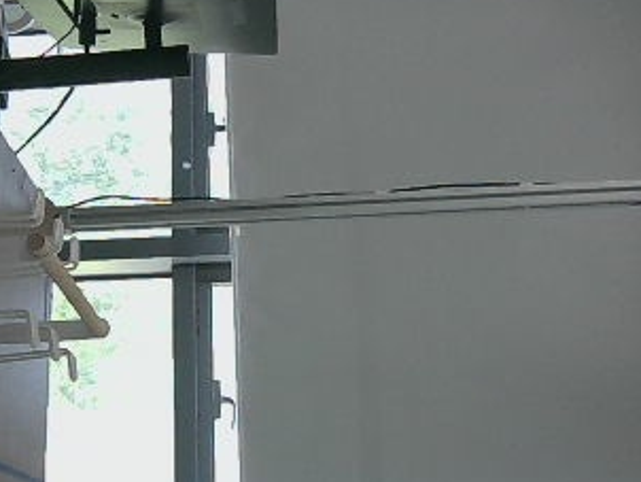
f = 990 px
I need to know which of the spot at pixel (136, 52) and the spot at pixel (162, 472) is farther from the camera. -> the spot at pixel (162, 472)
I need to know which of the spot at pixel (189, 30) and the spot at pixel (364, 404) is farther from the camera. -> the spot at pixel (364, 404)
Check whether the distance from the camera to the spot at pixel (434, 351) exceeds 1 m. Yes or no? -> yes
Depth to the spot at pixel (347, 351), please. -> 2.64 m
